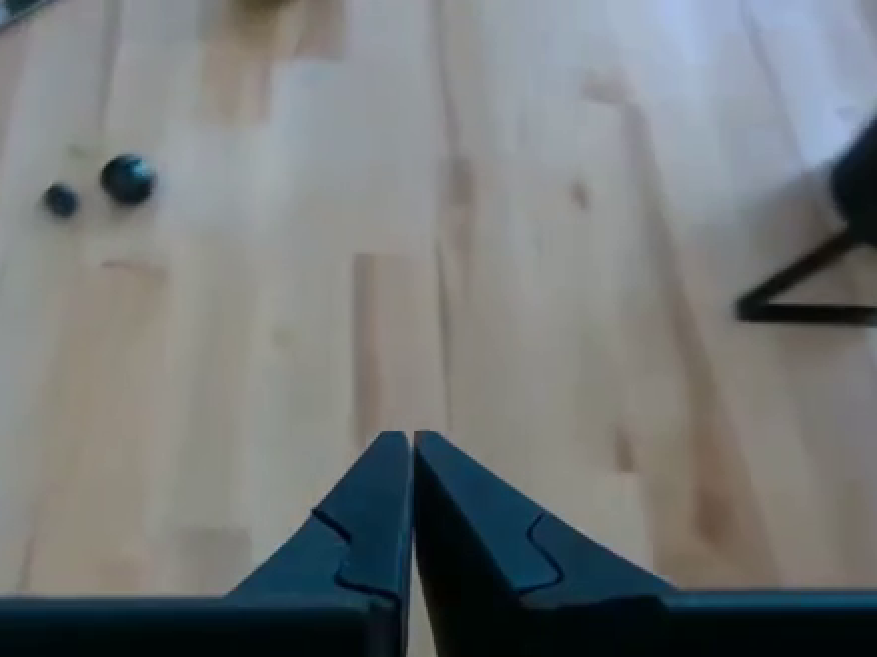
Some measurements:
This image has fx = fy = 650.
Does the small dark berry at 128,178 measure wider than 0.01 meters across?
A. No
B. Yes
B
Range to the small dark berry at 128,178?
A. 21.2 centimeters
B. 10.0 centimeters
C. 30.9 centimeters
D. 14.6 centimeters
C
